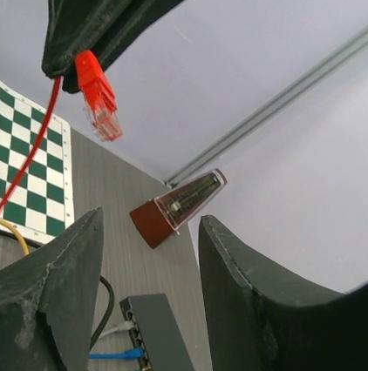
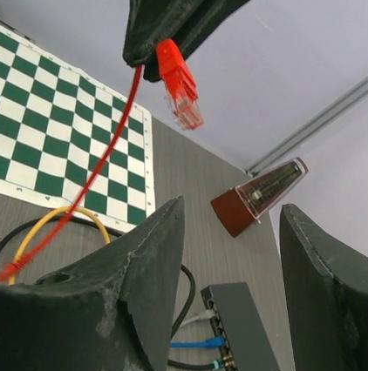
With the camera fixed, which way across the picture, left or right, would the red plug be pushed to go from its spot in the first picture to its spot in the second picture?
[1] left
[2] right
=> 2
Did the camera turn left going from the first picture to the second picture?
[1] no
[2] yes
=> 2
